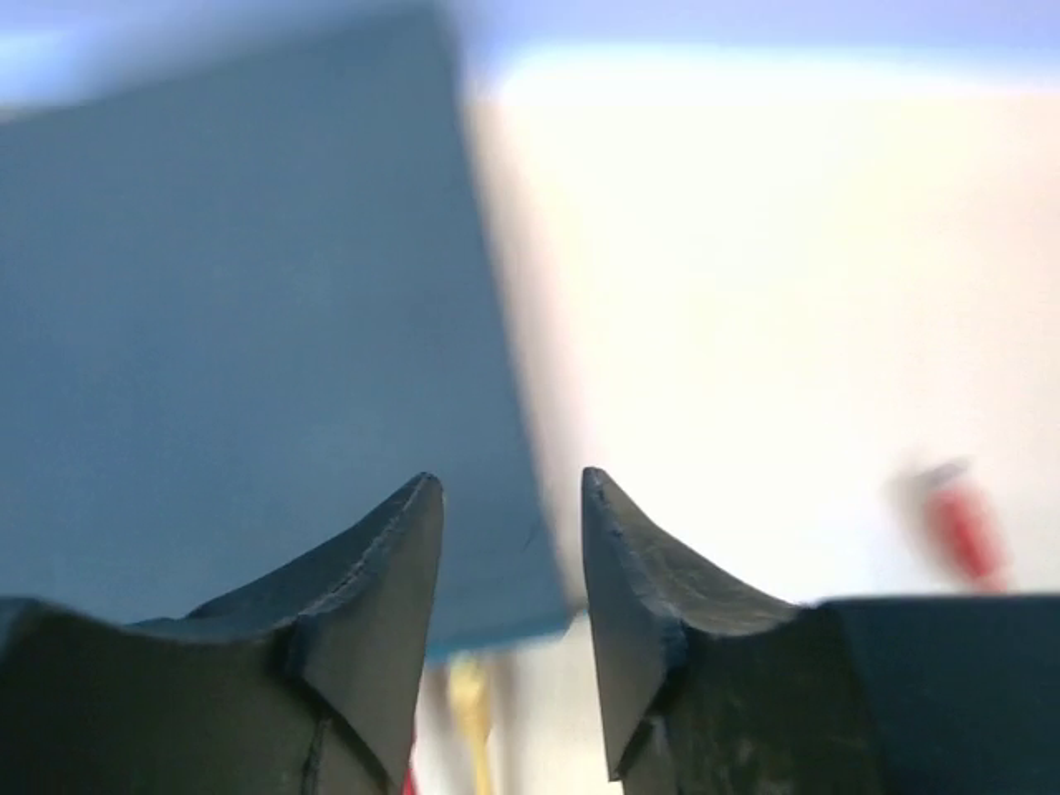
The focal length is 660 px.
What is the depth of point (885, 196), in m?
0.296
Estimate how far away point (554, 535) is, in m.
0.233
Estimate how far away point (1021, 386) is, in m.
0.269
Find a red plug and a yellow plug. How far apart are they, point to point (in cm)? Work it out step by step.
Red plug: pixel (958, 517), depth ~ 25.7 cm
Yellow plug: pixel (469, 686), depth ~ 23.3 cm
Difference in the image plane ~ 20.0 cm
Depth difference = 25.7 - 23.3 = 2.4 cm
Straight-line distance = sqrt(difference in the image plane**2 + depth difference**2) = sqrt(20.0**2 + 2.4**2) = 20.1 cm
